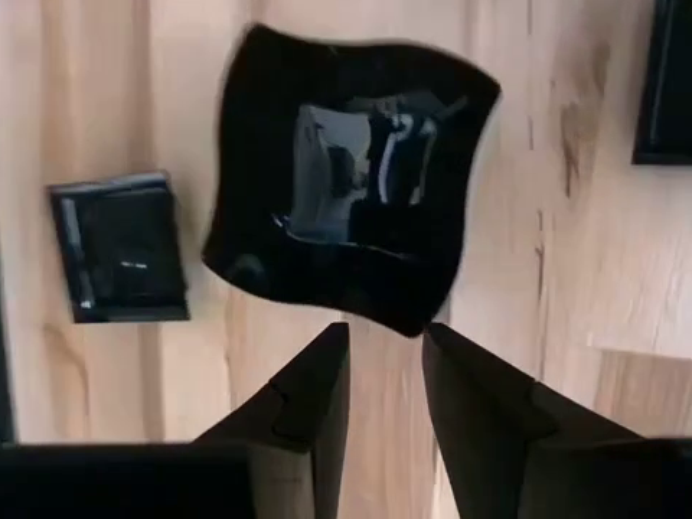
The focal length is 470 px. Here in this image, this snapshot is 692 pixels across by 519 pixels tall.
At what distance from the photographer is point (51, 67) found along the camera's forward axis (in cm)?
21.4

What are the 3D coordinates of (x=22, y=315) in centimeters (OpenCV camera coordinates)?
(-17.2, 3.0, 24.7)

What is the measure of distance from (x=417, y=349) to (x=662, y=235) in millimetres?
99

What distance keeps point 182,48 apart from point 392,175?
0.112 m

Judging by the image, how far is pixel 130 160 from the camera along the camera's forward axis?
21.3 centimetres

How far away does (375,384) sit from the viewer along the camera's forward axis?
0.202 metres

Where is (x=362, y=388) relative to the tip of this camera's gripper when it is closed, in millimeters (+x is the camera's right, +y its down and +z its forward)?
(-4, 38, 95)

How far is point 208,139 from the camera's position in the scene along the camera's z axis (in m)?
0.201

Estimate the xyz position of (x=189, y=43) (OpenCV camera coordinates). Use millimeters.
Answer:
(-65, -90, 195)

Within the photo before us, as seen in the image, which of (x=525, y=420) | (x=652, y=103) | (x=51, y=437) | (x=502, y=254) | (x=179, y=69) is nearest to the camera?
(x=525, y=420)

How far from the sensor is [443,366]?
0.287 ft

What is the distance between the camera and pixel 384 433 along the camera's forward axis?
20.5 centimetres

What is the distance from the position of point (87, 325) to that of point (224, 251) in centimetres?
11.3

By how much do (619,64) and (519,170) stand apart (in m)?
0.046

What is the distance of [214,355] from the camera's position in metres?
0.221

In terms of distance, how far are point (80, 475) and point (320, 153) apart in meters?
0.134

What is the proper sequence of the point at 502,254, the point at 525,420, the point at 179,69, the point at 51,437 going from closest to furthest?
1. the point at 525,420
2. the point at 502,254
3. the point at 179,69
4. the point at 51,437

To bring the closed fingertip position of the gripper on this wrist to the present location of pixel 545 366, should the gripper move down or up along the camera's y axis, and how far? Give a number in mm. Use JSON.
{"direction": "down", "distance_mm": 23}

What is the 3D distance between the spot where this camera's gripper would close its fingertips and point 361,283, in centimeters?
5.2

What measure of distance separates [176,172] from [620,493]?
0.203 meters

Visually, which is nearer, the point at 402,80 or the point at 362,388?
the point at 402,80

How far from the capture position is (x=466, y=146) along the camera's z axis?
15.0cm

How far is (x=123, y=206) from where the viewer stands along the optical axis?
20.3 centimetres

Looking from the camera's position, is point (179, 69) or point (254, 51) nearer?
point (254, 51)

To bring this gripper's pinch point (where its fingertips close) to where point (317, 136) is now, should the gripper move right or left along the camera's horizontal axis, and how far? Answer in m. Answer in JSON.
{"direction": "left", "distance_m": 0.020}

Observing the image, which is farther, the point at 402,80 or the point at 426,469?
the point at 426,469

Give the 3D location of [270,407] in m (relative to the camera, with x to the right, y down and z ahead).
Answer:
(-0.011, 0.021, 0.066)
